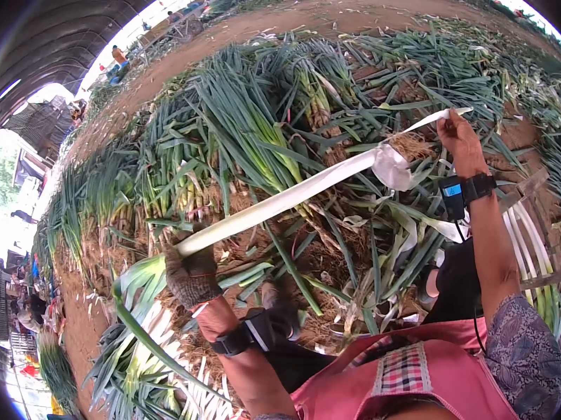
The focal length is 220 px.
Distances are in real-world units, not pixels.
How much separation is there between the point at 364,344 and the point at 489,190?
365mm

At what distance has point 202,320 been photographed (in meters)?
0.27

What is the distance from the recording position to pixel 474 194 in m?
0.23

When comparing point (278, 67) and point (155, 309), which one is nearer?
point (155, 309)

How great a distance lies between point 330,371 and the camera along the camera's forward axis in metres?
0.32

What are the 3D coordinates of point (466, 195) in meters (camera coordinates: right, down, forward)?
(0.291, -0.027, 0.244)

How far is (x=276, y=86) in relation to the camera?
1057 mm

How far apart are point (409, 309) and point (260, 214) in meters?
0.63

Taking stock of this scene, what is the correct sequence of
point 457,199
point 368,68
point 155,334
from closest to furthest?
1. point 457,199
2. point 155,334
3. point 368,68

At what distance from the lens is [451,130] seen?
29.0cm

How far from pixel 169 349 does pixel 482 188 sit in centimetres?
116.0

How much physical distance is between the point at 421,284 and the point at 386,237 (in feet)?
0.69

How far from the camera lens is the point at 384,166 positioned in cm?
28.7

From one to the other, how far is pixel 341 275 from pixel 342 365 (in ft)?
1.27

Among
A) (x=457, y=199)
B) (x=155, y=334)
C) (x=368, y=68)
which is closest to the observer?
(x=457, y=199)

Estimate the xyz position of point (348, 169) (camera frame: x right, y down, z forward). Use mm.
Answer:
(94, -57, 285)

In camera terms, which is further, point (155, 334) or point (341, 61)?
point (341, 61)

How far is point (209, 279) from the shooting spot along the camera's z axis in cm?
27.9

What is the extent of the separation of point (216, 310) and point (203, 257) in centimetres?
8.1

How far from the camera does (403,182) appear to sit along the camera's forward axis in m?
0.36

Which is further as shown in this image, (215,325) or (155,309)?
(155,309)

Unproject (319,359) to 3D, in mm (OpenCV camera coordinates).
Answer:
(73, 284, 334)

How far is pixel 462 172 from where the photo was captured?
0.814 feet
